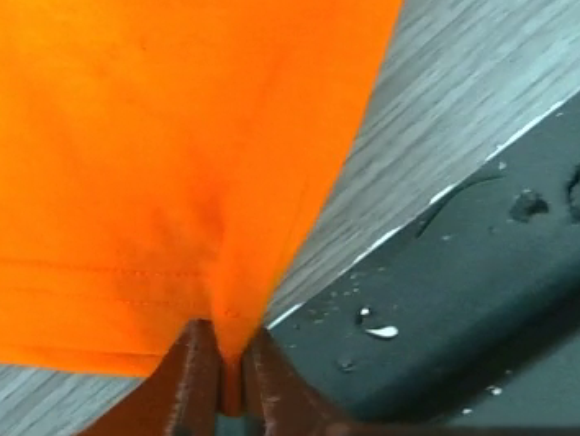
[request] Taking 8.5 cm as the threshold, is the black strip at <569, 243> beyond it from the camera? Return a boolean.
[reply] True
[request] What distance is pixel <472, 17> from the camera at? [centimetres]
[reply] 13.5 cm
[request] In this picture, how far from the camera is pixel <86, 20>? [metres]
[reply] 0.133 m
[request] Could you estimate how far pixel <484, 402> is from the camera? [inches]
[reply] 5.8 in
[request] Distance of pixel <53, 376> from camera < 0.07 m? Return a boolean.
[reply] False
